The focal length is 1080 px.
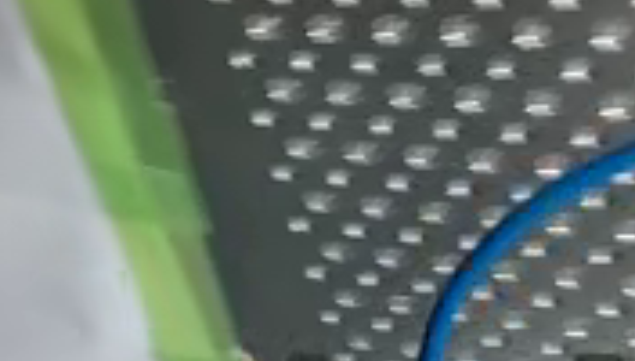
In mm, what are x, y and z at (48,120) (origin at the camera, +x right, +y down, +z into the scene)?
(-90, -19, 382)

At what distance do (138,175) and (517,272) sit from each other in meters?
0.133

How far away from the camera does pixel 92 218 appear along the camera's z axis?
0.403 m

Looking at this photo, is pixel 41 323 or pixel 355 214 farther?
pixel 41 323

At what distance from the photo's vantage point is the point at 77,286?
1.429 ft

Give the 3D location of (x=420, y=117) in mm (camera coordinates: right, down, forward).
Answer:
(29, -18, 305)

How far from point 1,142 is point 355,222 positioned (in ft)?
0.463

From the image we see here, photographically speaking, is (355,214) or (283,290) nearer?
(355,214)

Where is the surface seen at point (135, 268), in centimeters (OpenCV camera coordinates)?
(-6.7, 3.3, 40.9)

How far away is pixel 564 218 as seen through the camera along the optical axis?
0.305m

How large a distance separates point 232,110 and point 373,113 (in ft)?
0.159

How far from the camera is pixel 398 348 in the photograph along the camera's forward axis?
36.7 centimetres

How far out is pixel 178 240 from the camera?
38.7 centimetres

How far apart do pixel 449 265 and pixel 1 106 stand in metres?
0.167

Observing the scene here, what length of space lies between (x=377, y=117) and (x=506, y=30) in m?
0.052

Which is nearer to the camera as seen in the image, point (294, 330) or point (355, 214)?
point (355, 214)

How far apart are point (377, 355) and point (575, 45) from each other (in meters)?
0.149

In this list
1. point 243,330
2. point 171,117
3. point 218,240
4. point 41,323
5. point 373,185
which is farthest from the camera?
point 41,323

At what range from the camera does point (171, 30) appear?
0.329 metres

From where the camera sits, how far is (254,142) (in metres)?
0.341

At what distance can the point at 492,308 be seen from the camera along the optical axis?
336 millimetres

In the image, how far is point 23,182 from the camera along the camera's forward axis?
41.3cm

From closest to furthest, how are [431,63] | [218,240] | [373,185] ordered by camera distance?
[431,63]
[373,185]
[218,240]
